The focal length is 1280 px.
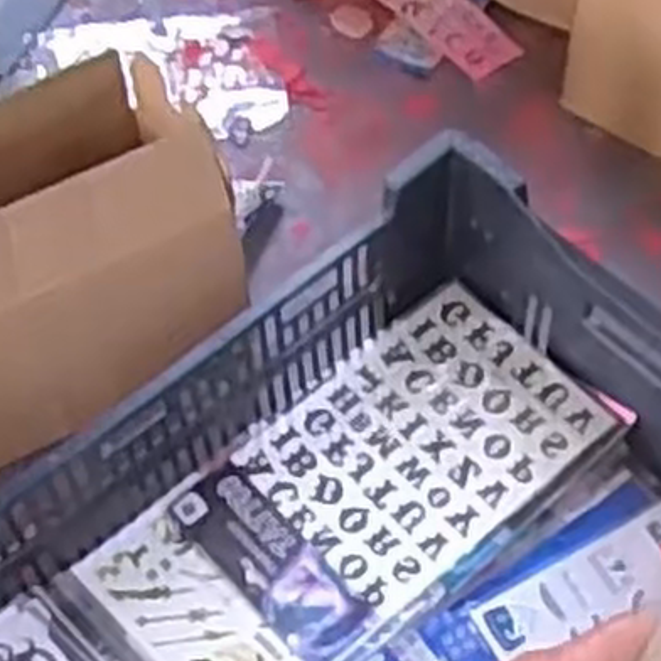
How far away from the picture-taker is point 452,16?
1.231 metres

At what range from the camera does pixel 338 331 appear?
0.938 meters

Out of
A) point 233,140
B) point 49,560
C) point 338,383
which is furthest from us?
point 233,140

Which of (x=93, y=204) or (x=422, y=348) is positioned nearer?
(x=93, y=204)

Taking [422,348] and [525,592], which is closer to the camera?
[525,592]

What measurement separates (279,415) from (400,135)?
351mm

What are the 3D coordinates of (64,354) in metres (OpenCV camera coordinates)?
(-0.186, 0.017, 0.891)

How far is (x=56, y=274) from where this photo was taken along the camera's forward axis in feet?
2.774

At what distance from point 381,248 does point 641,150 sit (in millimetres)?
342

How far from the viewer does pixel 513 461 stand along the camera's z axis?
2.886 feet

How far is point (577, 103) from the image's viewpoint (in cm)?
113.5

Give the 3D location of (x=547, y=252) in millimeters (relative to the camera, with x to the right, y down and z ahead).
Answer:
(146, -52, 869)

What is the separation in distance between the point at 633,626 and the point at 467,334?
23.86 inches

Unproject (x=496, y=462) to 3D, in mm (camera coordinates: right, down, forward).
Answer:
(115, 92, 881)

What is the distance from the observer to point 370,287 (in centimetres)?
91.7

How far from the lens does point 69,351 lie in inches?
35.06

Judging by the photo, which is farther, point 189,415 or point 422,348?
point 422,348

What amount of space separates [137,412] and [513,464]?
0.863 feet

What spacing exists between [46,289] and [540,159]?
489 millimetres

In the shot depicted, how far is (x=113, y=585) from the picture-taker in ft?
2.751

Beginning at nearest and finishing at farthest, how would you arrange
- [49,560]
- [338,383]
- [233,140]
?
[49,560] → [338,383] → [233,140]

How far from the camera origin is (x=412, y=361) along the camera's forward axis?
0.932 m

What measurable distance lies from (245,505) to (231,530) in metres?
0.021
